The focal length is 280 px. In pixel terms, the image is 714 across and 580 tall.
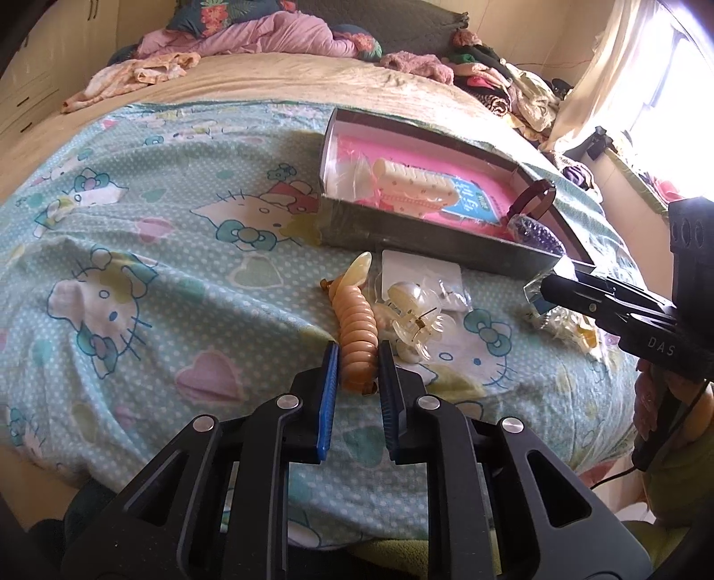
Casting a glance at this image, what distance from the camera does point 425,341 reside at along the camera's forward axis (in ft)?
0.500

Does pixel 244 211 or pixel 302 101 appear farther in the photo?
pixel 302 101

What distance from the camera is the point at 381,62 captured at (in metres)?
1.066

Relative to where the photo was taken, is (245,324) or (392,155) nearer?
(245,324)

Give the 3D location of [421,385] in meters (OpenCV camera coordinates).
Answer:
(0.022, 0.035, 0.090)

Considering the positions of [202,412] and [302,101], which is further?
[302,101]

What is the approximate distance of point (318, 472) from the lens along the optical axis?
0.115 m

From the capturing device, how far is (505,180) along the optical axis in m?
0.376

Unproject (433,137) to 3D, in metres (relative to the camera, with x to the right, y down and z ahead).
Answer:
(0.108, -0.207, 0.336)

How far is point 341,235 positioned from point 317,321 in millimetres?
63

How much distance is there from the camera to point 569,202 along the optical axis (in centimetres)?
47.2

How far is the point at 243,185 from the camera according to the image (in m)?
0.221

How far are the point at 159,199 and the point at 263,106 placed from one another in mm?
270

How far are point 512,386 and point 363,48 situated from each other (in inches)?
63.77

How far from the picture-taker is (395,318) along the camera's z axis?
0.154 meters

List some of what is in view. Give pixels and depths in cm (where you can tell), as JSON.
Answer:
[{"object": "white card", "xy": [429, 268], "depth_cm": 19.2}, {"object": "peach spiral hair tie", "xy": [355, 330]}]

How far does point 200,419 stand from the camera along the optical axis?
0.065 meters

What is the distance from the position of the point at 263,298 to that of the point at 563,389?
242 millimetres
